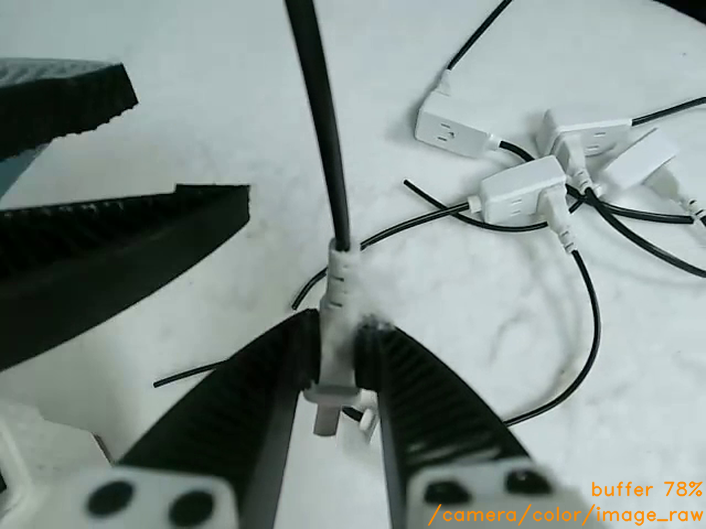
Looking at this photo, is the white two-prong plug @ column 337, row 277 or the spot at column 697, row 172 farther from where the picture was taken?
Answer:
The spot at column 697, row 172
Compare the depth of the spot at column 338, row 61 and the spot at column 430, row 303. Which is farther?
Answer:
The spot at column 338, row 61
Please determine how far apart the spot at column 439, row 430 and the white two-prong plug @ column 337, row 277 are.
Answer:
~48 mm
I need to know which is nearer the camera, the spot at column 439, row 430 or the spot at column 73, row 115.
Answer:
The spot at column 439, row 430
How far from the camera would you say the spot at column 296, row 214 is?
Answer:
~332 mm
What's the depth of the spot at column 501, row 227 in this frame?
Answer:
~306 mm
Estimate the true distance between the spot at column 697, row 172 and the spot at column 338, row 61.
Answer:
~266 mm
